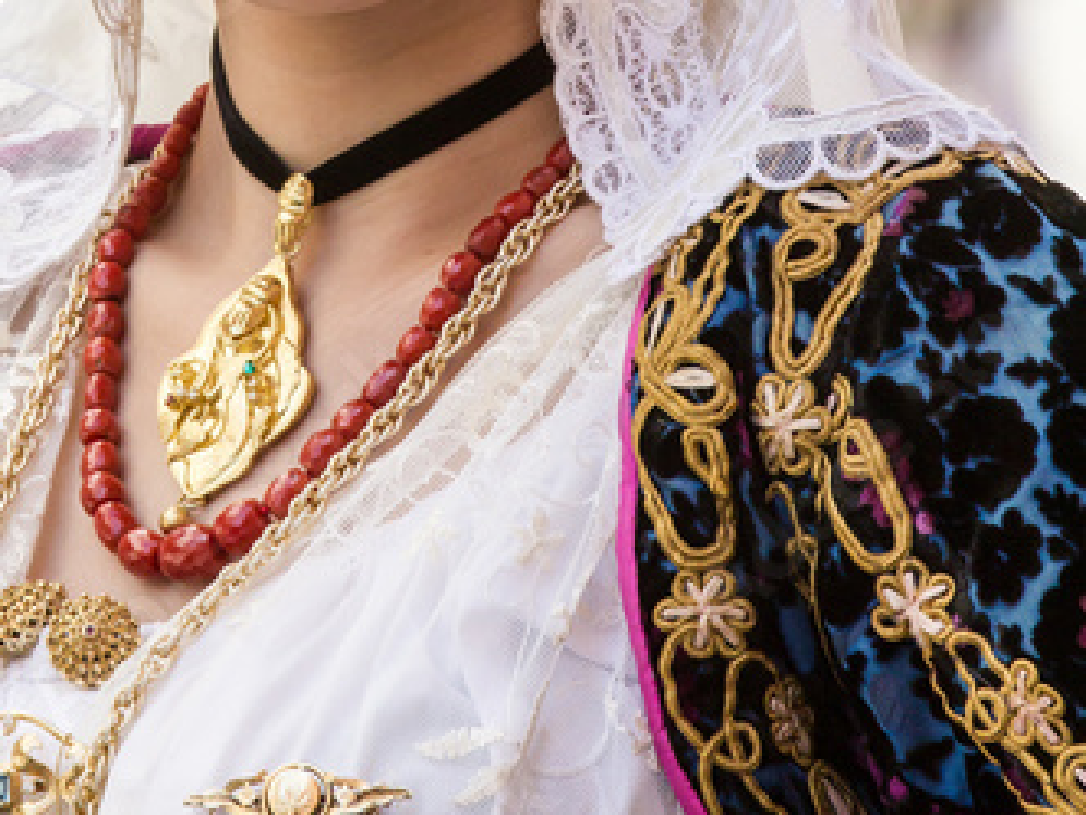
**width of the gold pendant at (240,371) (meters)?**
0.05 m

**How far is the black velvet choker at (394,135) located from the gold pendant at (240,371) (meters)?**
0.10 m

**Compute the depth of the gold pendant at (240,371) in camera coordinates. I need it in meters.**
1.24 m

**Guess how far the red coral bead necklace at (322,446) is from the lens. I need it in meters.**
1.21 m

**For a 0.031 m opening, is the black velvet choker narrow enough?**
yes

